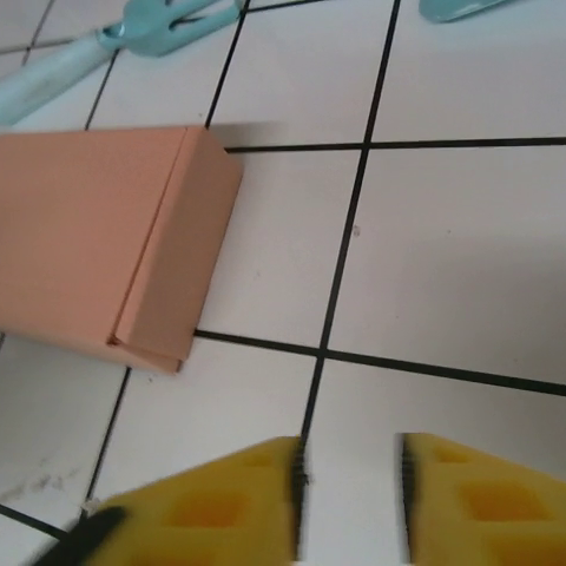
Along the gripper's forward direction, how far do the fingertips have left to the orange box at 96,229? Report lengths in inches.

5.0

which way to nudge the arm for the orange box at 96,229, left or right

left

